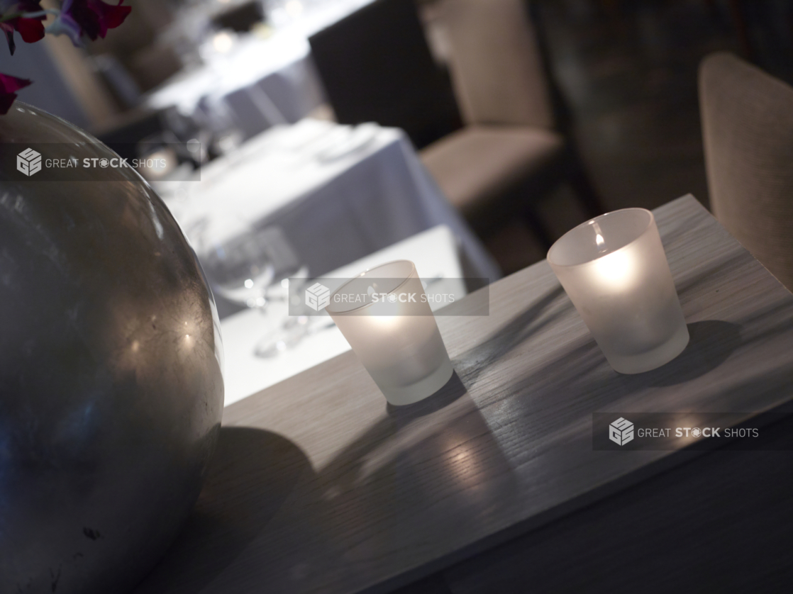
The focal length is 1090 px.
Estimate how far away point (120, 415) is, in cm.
111.0
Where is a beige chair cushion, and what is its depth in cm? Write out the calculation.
Location: (488, 161)
Endpoints: (432, 175), (564, 142)
Size in the image = √((564 - 432)² + (175 - 142)²) = 136 px
Real size ≈ 35.6 cm
Distance = focal length · real size / size in the image = 1090 · 35.6 / 136 = 285.3 cm
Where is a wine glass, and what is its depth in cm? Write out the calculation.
Location: (253, 272)
Endpoints: (215, 218), (301, 339)
Size in the image = √((301 - 215)² + (339 - 218)²) = 148 px
Real size ≈ 22.5 cm
Distance = focal length · real size / size in the image = 1090 · 22.5 / 148 = 165.7 cm
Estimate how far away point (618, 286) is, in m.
1.137
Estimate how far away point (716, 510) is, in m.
1.101
